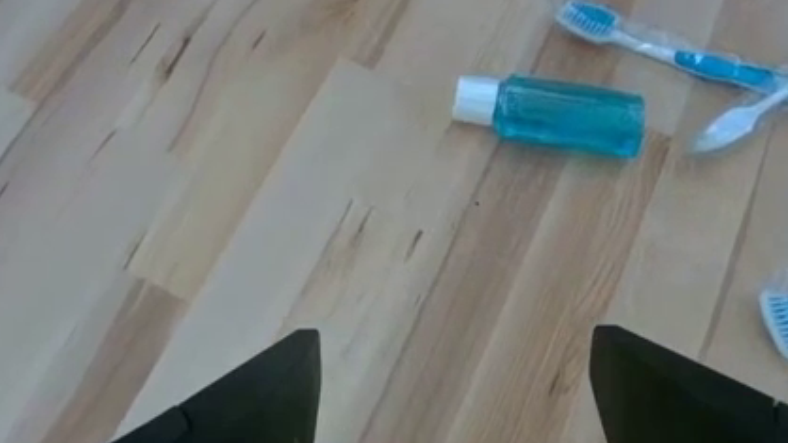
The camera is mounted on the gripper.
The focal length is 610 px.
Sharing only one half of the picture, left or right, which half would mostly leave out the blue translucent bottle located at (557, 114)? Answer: left
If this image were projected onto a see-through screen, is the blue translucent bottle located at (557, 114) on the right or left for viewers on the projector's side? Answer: right
